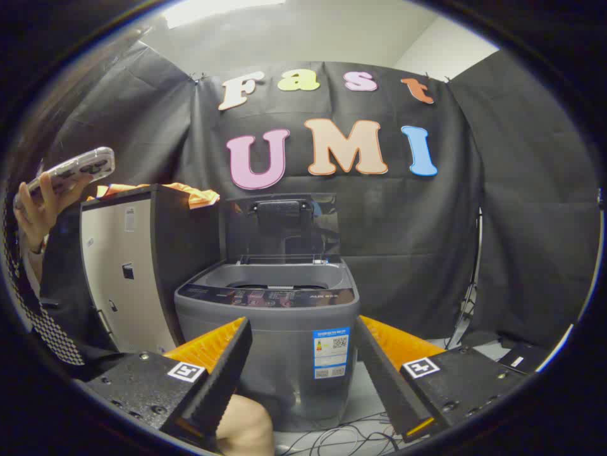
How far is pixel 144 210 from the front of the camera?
32.1cm

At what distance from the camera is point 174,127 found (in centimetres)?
83.2

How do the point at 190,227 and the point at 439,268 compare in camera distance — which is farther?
the point at 439,268

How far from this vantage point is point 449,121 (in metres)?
0.766

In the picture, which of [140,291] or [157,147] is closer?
[140,291]

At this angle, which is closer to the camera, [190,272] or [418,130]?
[190,272]

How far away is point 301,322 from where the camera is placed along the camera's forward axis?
27.3cm

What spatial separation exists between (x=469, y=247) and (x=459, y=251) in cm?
8.6

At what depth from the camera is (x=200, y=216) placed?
1.751 ft

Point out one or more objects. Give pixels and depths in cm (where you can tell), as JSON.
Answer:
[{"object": "tall cabinet", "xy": [130, 266], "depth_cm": 32.3}, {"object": "phone", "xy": [76, 170]}, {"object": "stand leg", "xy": [468, 297], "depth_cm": 83.2}, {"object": "grey top-loading washing machine", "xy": [275, 329]}]

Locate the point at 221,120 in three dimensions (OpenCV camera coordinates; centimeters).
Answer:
(-43.8, -66.5, 90.8)

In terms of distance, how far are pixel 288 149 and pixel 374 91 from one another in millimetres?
617

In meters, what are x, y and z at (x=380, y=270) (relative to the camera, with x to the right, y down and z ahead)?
(0.333, 0.208, 0.828)

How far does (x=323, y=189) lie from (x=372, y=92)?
2.295 ft

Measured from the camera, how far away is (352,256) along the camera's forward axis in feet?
2.759

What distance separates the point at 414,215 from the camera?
80.9cm

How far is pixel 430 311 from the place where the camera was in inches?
32.43

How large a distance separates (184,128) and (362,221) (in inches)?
43.43
